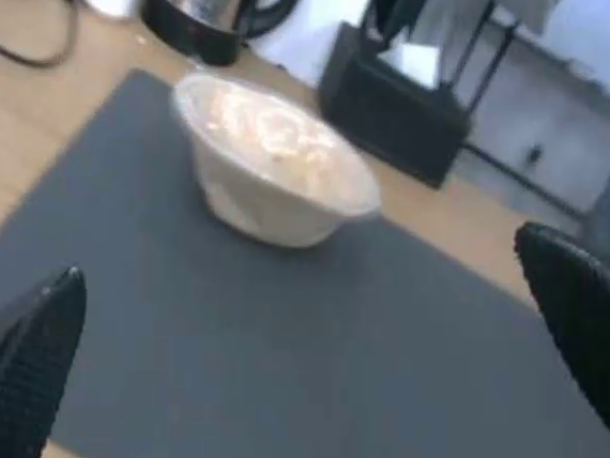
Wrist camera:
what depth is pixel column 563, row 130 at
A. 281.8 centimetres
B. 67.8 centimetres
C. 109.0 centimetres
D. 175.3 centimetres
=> A.
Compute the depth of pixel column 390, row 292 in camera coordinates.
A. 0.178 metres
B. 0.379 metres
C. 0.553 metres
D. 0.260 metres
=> C.
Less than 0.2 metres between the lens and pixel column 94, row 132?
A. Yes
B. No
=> B.
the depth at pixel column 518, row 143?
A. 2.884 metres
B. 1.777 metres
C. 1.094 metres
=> A.
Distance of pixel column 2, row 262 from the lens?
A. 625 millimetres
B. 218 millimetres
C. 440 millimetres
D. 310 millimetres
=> D.
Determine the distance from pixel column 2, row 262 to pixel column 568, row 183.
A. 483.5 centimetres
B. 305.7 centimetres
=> B.
